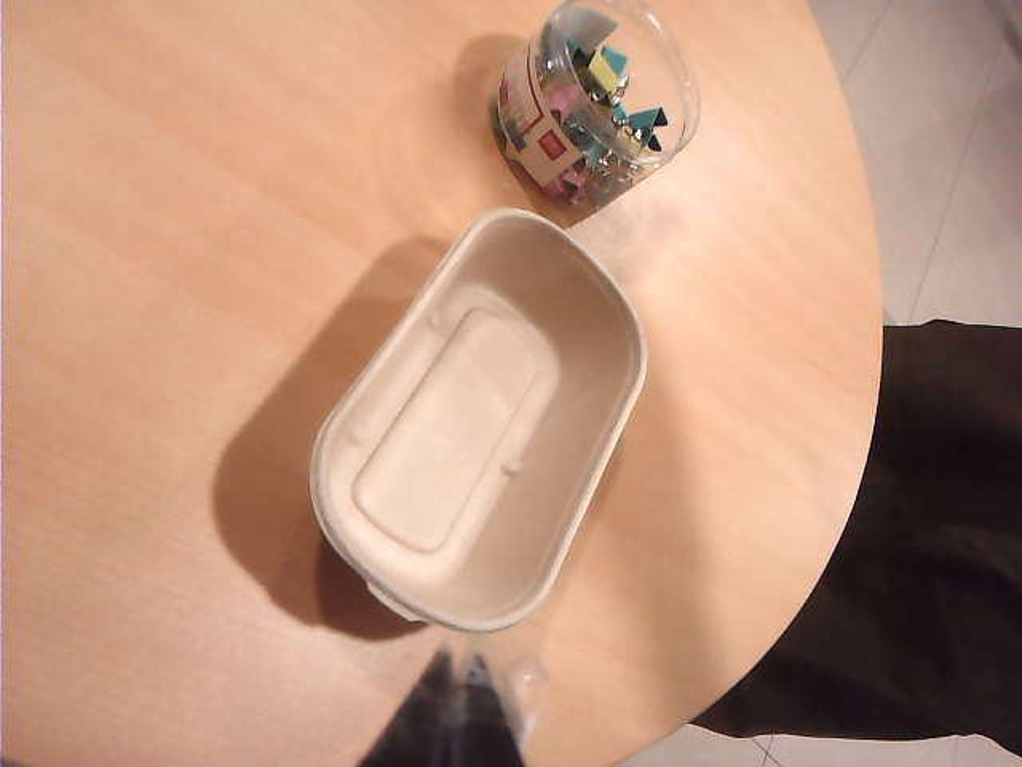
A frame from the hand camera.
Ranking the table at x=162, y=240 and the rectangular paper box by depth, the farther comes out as the rectangular paper box.
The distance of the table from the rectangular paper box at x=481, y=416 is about 6.1 in.
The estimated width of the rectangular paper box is 4.3 in.
